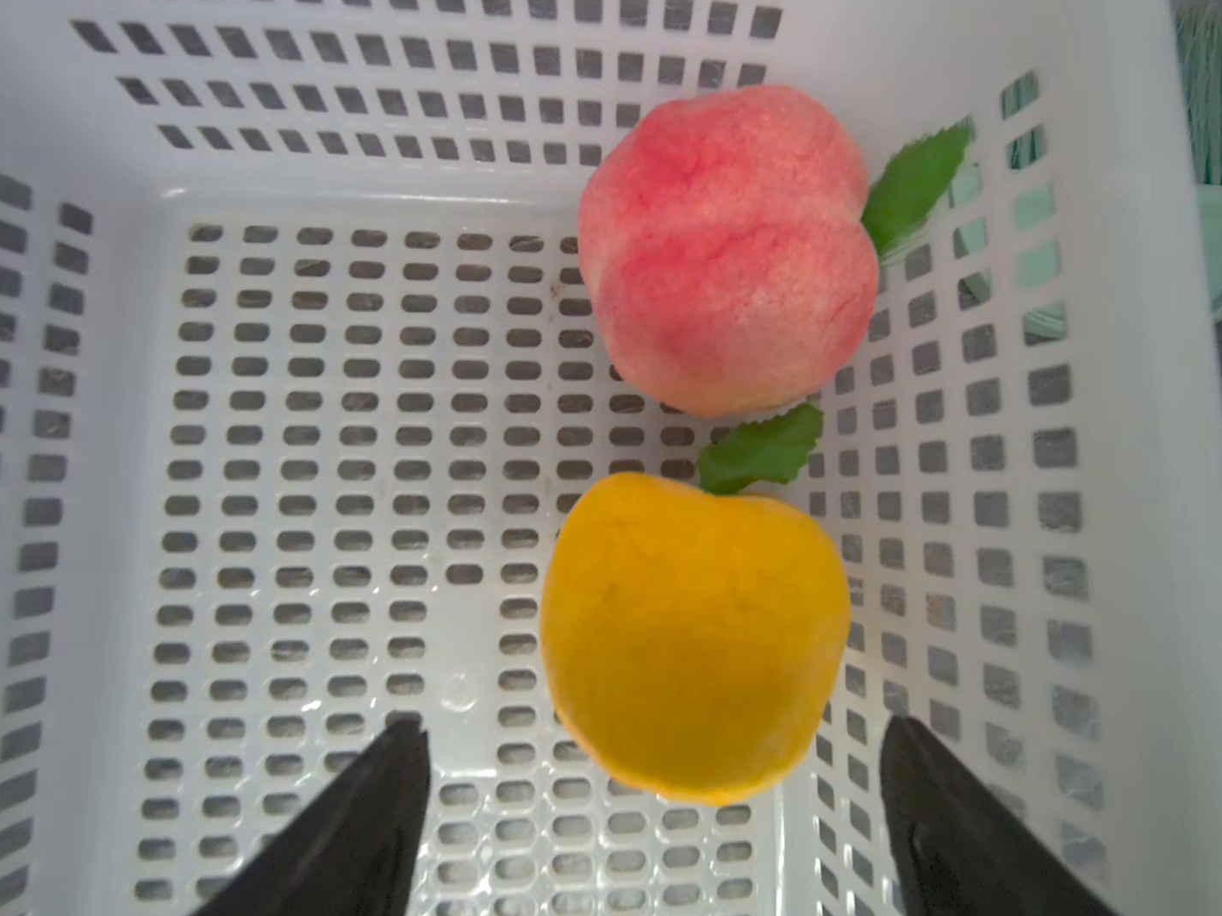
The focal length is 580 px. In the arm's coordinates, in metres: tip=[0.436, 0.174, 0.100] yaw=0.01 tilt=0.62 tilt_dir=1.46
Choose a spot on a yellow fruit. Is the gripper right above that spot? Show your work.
Yellow fruit: at (693, 643)
Spot straight below the gripper: (644, 718)
Gap right in the image: about 0.009 m
Gap up in the image: about 0.014 m
Image right, in the arm's axes = (cos(yaw), sin(yaw)) = (cos(0.01), sin(0.01)) = (1.000, 0.010)
Image up, in the arm's axes = (-sin(yaw), cos(yaw)) = (-0.010, 1.000)
Move = gap right * image right + gap up * image up = 0.009 * (1.000, 0.010) + 0.014 * (-0.010, 1.000) = (0.009, 0.014) m
New position = tip + move = (0.436, 0.174) + (0.009, 0.014) = (0.445, 0.188) m
Distance to move = sqrt(0.009^2 + 0.014^2) = 0.017 m
Lined up (within 0.02 m)? 0.017 < 0.02, so yes
